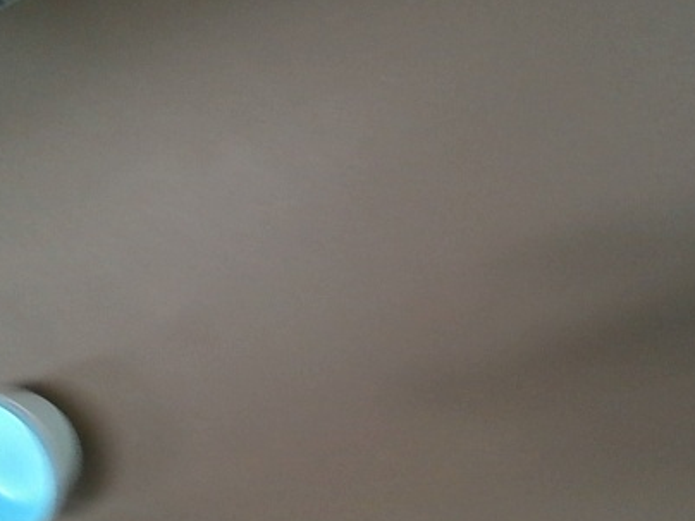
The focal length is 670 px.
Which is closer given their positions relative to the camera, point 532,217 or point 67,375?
point 532,217

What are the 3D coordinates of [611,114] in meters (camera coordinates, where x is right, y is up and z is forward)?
(0.165, 0.091, 0.441)

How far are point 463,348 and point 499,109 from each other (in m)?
0.16

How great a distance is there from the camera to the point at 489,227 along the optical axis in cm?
46.0

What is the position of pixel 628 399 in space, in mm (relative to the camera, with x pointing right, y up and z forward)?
(189, -95, 456)

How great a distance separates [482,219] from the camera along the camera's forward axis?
1.511 feet

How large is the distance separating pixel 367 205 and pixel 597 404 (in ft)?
0.68

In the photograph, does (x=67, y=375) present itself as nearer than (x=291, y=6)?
No

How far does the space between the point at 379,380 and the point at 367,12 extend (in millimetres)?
253

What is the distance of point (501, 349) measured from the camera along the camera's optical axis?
46.7cm

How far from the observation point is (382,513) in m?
0.49

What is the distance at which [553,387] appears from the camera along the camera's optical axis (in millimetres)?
464

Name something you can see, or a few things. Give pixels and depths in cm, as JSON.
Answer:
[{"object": "whitish wall", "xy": [64, 453], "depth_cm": 50.4}]

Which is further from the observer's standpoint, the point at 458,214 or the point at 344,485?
the point at 344,485

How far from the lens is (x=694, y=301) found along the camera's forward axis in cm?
44.3

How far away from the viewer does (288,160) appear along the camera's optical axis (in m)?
0.48

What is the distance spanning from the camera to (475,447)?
0.48m

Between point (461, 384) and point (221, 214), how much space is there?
213 mm
